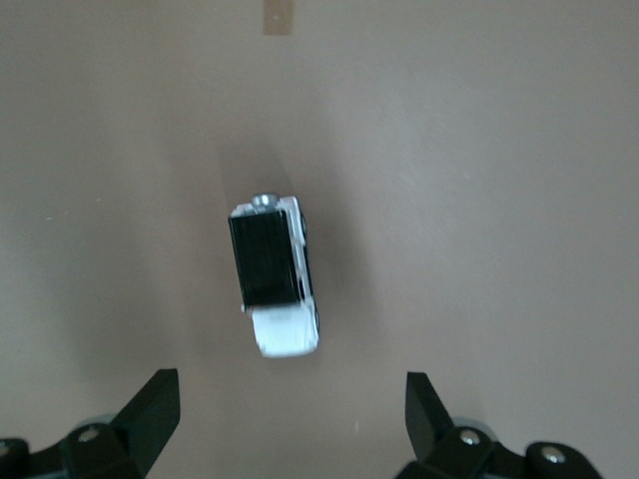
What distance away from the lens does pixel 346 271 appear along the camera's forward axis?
1.066ft

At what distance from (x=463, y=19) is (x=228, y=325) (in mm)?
312

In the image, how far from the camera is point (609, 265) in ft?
1.015

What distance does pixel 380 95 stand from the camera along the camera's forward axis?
0.992 feet

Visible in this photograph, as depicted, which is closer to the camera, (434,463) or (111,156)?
(434,463)

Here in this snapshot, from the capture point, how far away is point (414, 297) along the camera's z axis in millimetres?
324

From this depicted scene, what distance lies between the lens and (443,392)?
335mm

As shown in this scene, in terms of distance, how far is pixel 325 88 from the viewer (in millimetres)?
304

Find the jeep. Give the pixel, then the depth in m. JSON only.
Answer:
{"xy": [275, 289], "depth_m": 0.252}

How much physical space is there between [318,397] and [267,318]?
121 millimetres

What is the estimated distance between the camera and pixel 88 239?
1.106ft

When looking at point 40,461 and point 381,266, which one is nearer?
point 40,461

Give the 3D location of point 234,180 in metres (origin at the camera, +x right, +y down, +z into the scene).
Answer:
(-0.073, -0.051, 0.320)

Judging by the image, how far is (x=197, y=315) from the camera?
340 mm

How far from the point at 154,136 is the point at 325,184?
148mm

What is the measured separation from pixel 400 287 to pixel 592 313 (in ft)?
0.522

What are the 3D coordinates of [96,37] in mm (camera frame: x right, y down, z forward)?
(-183, -166, 311)

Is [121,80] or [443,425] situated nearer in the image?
[443,425]
